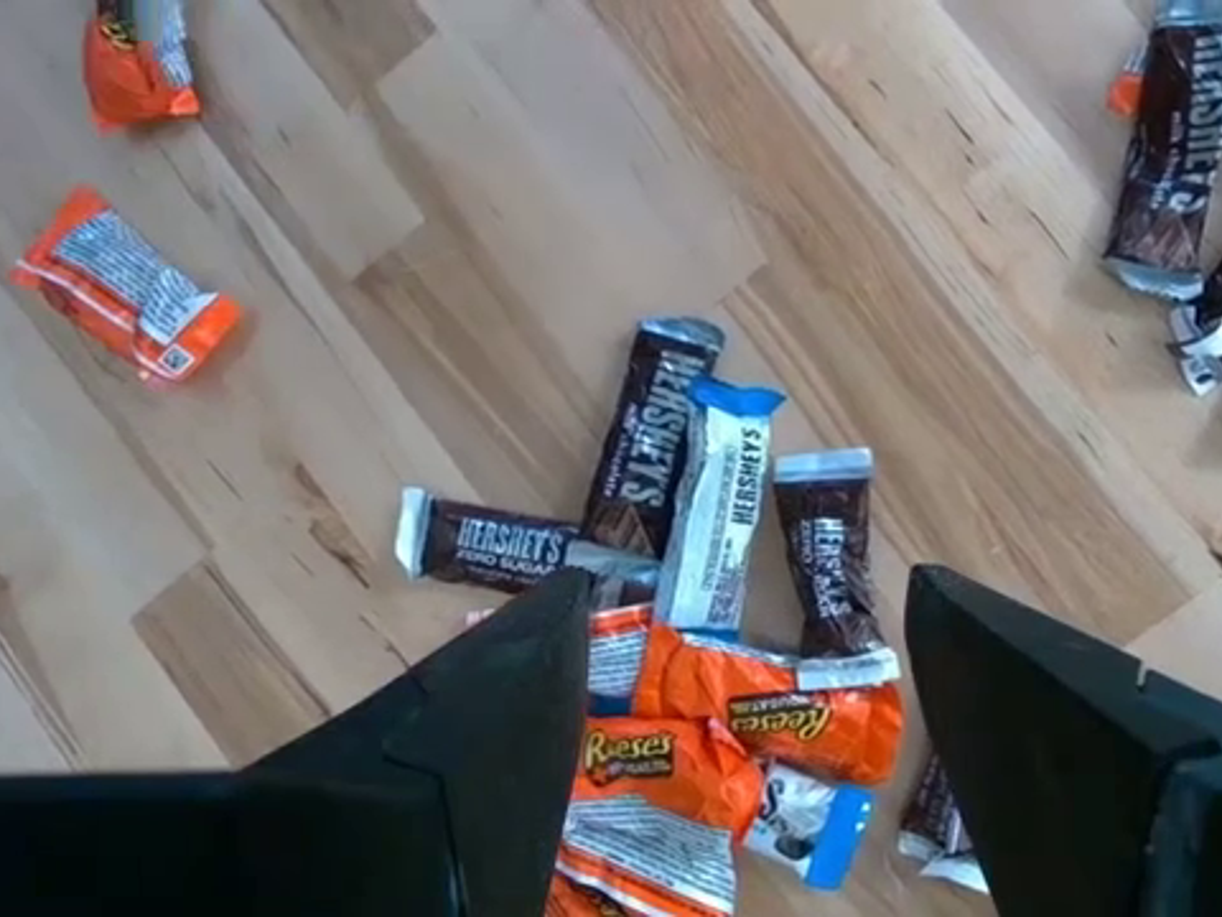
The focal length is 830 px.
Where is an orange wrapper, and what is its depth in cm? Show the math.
Position in the image: (828, 729)
Endpoints: (642, 675), (898, 740)
Size in pixels = √((898 − 642)² + (740 − 675)²) = 264 px
Real size ≈ 8.4 cm
Depth = focal length × real size / size in pixels = 830 × 8.4 / 264 = 26.4 cm
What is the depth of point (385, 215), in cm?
29.0
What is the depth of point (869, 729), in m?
0.261
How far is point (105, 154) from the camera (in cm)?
30.1
